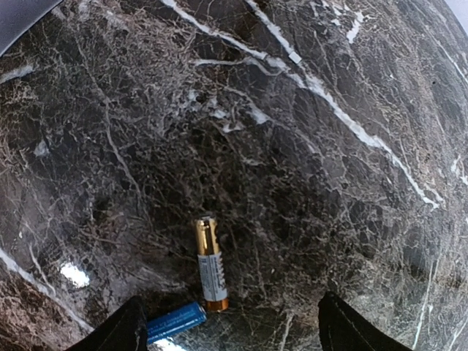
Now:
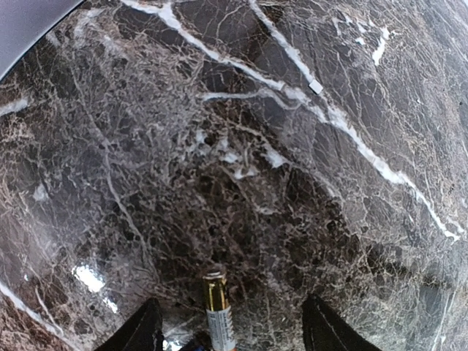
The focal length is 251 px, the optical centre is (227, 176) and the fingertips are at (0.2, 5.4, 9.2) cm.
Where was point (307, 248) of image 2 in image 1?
[291, 199]
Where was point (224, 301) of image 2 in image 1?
[215, 245]
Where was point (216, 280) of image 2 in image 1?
[207, 221]
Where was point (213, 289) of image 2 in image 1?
[205, 232]
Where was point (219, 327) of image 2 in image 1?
[210, 273]
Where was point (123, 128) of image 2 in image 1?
[123, 88]
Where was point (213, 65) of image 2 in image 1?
[204, 37]
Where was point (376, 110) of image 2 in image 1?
[351, 80]
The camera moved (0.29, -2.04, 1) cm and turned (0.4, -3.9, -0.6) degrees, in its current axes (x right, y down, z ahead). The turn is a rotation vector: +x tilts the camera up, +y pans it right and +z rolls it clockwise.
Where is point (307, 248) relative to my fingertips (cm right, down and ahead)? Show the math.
Same point in image 1: (291, 199)
Lens distortion: too large to triangulate
Depth by eye ~ 10.7 cm
Right of the camera ~ 3.6 cm
Down from the camera ~ 3.3 cm
From the fingertips = (right, down, depth) - fingertips = (3.6, 3.3, 10.7) - (0.2, 5.4, 9.2) = (3.4, -2.1, 1.5) cm
Between the fingers? no
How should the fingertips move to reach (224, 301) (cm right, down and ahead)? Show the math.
Same point in image 1: (215, 245)
Lens distortion: too large to triangulate
Depth by eye ~ 9.1 cm
Right of the camera ~ -0.1 cm
Down from the camera ~ 4.9 cm
From the fingertips = (right, down, depth) - fingertips = (-0.1, 4.9, 9.1) - (0.2, 5.4, 9.2) = (-0.3, -0.5, -0.1) cm
Between the fingers? yes
